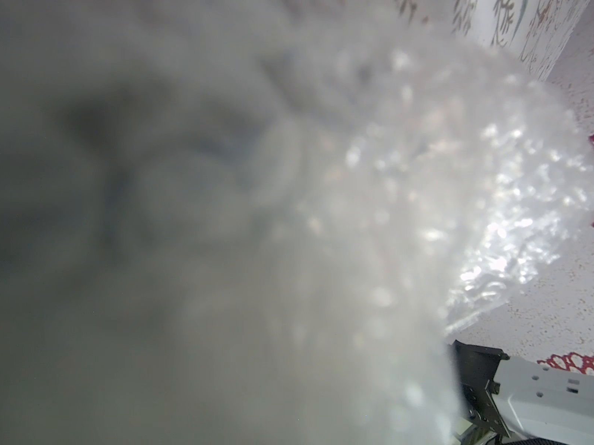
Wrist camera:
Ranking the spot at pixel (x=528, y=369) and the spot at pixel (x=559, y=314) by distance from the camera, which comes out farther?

That would be the spot at pixel (x=559, y=314).

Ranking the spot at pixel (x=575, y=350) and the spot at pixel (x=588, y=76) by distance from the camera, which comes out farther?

That would be the spot at pixel (x=575, y=350).

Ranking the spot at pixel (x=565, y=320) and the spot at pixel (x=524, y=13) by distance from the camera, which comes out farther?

That would be the spot at pixel (x=565, y=320).

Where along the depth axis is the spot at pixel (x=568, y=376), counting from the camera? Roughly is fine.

25 cm or so.

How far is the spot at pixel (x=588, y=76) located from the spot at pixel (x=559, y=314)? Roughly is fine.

Estimated: 43 cm.

